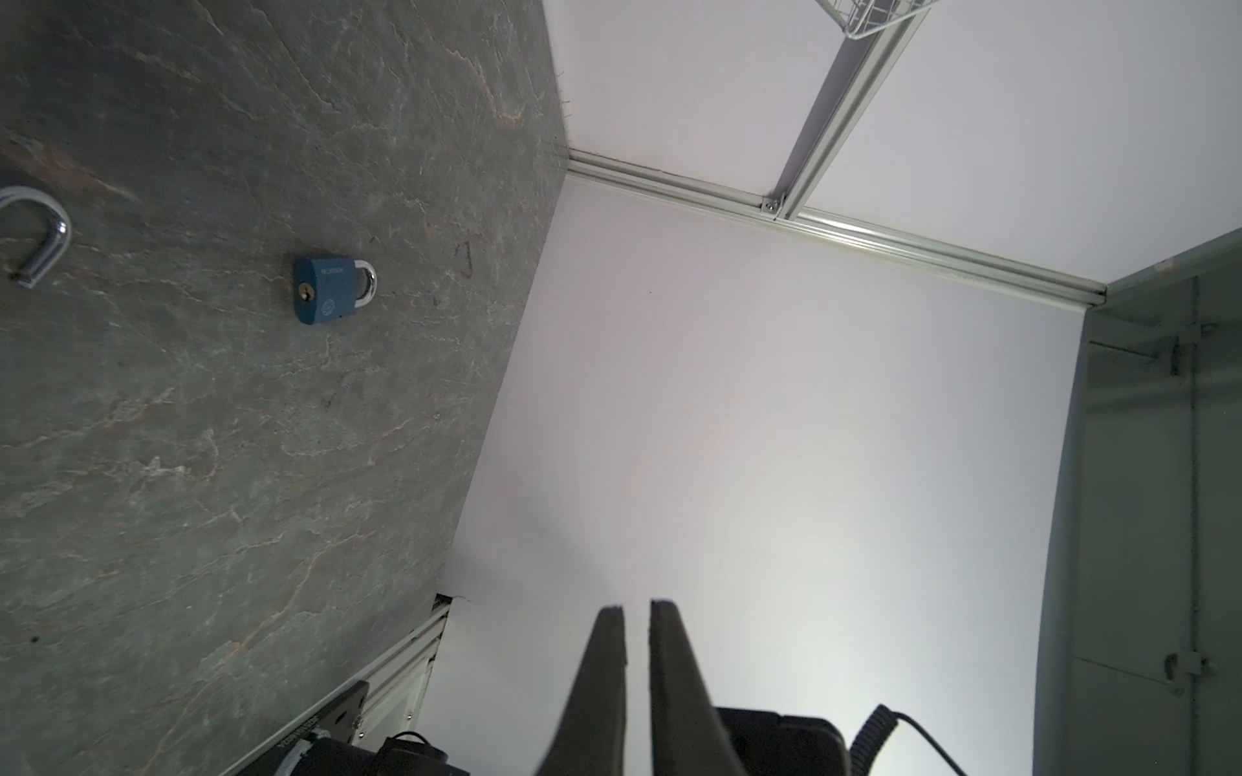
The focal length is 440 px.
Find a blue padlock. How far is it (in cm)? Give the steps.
Position in the image: (334, 288)
Edges: (335, 257), (335, 319)
Size in the image = 319 - 257 = 62 px
Actual size ≈ 3.7 cm
Distance = focal length · actual size / size in the image = 440 · 3.7 / 62 = 26.3 cm
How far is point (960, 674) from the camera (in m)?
0.685
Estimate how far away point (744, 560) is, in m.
0.708
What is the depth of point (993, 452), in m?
0.742
